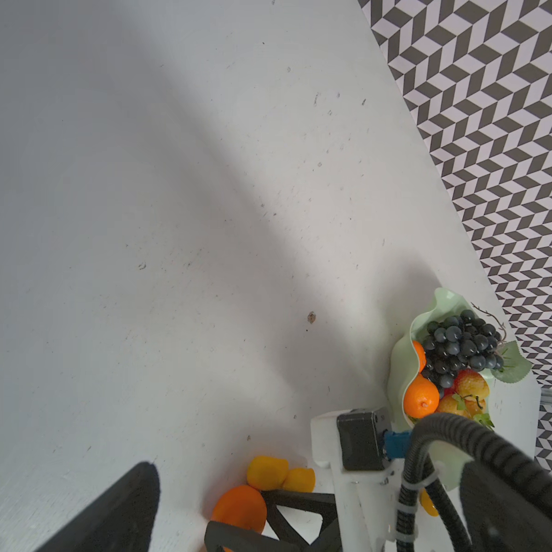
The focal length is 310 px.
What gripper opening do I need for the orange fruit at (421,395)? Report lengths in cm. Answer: ~3.6 cm
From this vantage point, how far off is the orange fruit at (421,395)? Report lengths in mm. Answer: ~334 mm
